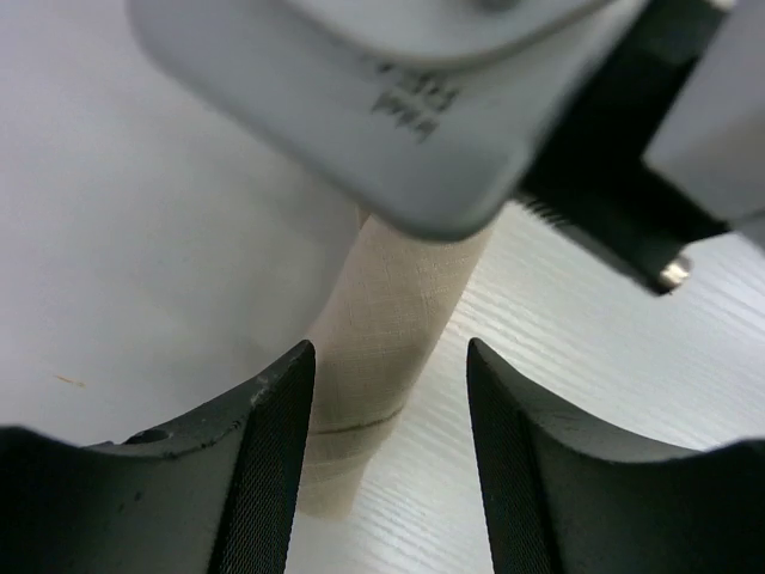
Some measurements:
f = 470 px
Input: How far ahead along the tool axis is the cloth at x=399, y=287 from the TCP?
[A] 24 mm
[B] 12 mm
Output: [A]
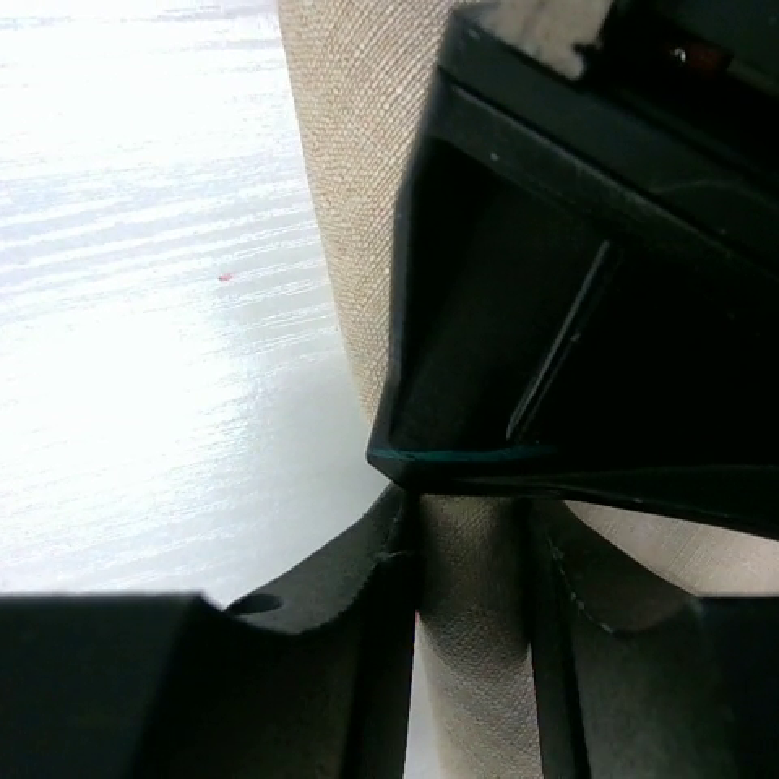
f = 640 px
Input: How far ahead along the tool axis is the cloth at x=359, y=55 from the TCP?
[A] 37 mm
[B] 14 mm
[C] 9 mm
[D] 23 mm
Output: [A]
